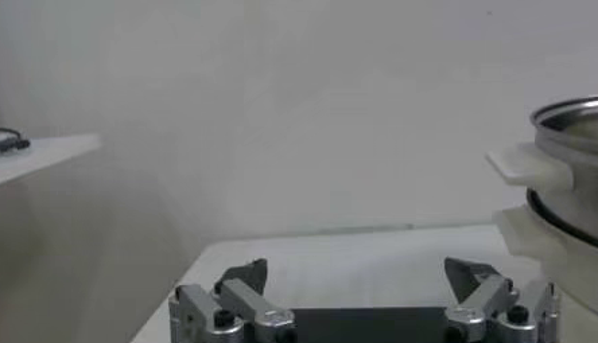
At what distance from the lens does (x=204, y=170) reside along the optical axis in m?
0.74

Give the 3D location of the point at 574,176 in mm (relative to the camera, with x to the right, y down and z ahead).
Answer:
(192, 4, 293)

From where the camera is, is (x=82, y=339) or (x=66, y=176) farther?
(x=82, y=339)

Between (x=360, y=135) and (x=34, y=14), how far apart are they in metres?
0.54

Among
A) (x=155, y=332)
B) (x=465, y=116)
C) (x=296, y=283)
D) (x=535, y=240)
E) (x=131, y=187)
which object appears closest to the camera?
(x=535, y=240)

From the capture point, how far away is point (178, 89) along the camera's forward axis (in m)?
0.71

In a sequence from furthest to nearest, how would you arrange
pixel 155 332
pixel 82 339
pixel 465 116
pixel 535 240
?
1. pixel 82 339
2. pixel 465 116
3. pixel 155 332
4. pixel 535 240

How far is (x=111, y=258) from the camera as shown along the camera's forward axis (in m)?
0.81

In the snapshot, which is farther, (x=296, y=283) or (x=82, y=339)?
(x=82, y=339)

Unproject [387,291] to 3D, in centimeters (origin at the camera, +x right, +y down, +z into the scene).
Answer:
(11.0, 14.9, 54.7)

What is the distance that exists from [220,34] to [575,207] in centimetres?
54.2

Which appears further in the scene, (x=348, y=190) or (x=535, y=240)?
(x=348, y=190)

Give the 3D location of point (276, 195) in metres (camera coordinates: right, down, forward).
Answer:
(-0.035, 0.040, 0.733)

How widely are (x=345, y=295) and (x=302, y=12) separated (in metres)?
0.40

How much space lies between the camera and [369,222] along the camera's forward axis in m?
0.72

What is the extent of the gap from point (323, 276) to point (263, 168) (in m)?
0.21

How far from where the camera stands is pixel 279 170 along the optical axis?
2.364ft

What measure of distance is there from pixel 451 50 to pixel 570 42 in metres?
0.17

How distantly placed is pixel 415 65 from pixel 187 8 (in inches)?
13.80

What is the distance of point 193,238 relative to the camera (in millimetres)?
779

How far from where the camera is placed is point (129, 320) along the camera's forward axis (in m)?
0.85

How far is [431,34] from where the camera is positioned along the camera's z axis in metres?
0.63

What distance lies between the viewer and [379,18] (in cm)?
63.2
